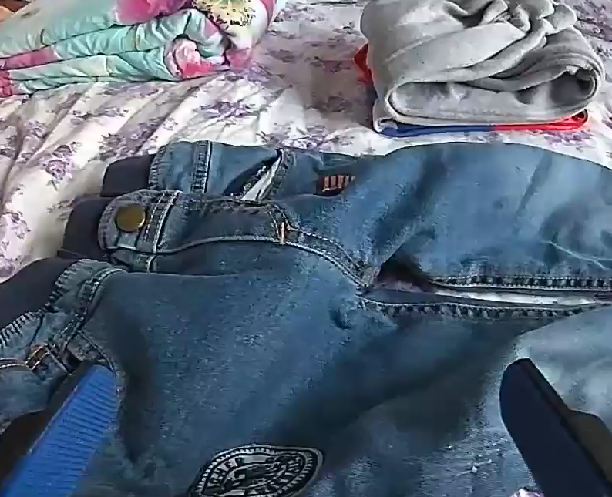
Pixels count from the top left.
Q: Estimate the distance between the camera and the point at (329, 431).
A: Roughly 0.180 meters
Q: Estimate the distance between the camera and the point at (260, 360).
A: Roughly 0.198 meters
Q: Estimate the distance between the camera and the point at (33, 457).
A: Roughly 0.071 meters
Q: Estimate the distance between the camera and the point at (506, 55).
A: Roughly 0.372 meters
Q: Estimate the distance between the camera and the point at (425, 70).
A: Roughly 0.367 meters
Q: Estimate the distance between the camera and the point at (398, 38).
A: Roughly 0.381 meters
